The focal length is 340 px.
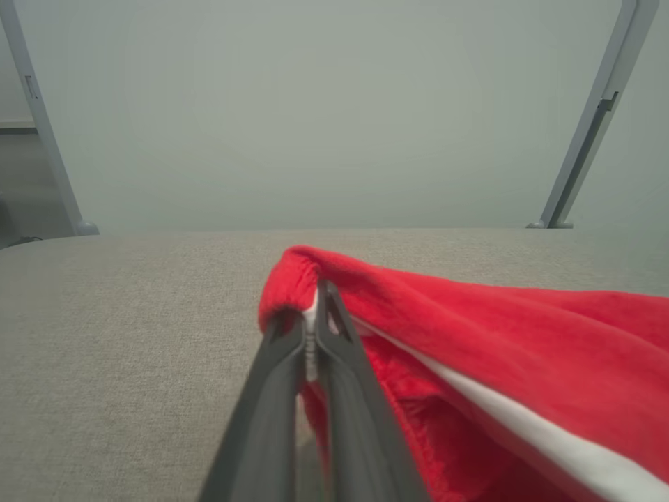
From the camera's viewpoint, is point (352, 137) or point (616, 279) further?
point (352, 137)

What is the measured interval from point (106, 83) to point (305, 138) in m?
0.322

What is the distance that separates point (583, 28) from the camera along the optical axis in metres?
0.562

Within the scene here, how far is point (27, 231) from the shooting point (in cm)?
106.7

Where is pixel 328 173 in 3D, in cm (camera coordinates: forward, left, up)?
(63.3, 1.2, 14.1)

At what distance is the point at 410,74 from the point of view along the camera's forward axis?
566 mm

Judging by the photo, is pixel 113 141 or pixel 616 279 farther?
pixel 113 141

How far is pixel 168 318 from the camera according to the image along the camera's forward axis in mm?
238

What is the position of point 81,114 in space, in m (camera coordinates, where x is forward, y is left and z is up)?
(0.529, 0.410, 0.223)

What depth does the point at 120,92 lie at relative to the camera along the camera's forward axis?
0.521 meters

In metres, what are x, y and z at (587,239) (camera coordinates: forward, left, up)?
(0.399, -0.289, 0.013)

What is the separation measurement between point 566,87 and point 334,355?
2.412ft

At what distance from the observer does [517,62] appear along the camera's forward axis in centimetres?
57.7

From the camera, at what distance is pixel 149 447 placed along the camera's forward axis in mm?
159

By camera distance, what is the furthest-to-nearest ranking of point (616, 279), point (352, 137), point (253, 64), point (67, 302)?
point (352, 137) → point (253, 64) → point (616, 279) → point (67, 302)

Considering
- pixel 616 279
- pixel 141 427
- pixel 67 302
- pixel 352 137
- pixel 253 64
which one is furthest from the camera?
pixel 352 137

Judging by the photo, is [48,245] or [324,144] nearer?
[48,245]

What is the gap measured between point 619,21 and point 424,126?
0.352m

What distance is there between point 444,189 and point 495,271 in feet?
1.292

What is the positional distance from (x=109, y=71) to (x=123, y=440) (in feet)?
1.839

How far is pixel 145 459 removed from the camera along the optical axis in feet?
0.505

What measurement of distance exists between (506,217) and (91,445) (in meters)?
0.765

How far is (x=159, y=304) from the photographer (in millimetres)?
251
